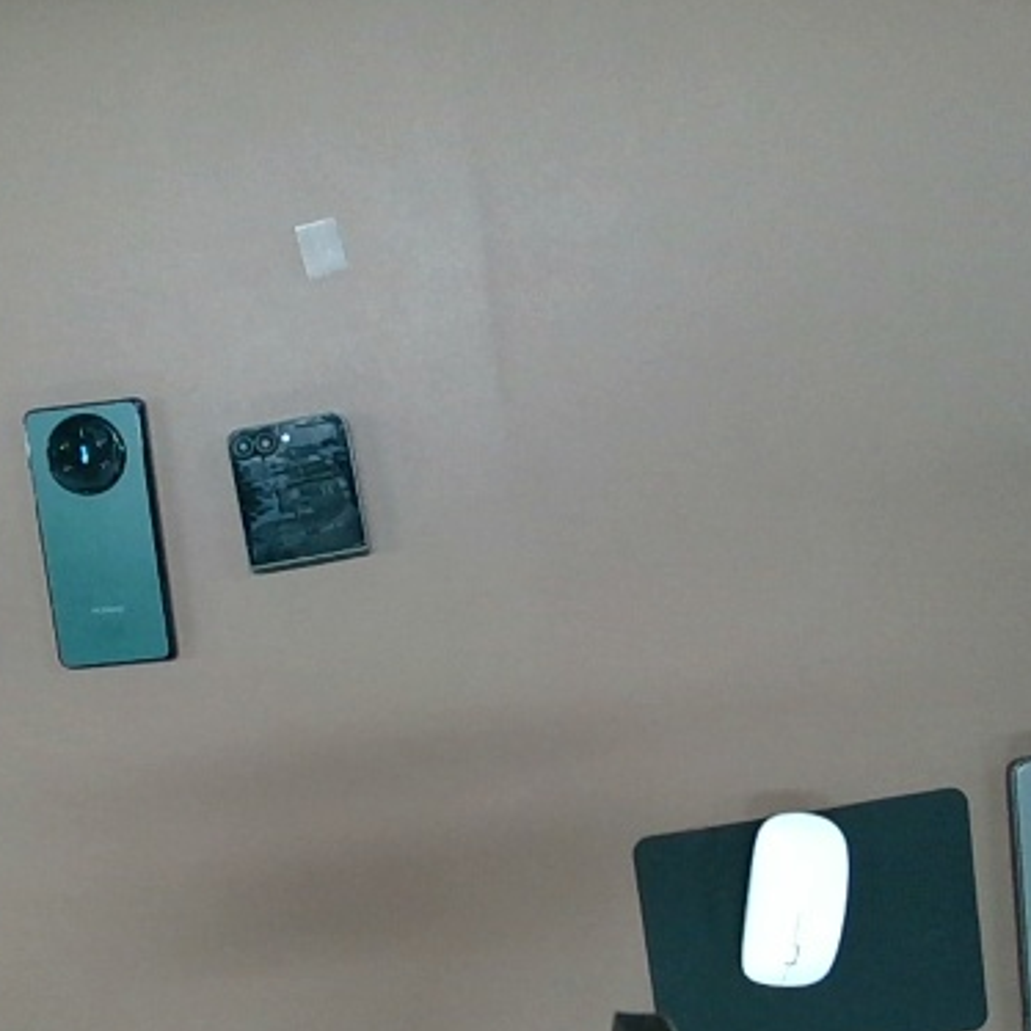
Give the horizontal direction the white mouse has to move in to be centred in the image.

left

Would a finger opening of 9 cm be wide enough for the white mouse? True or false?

True

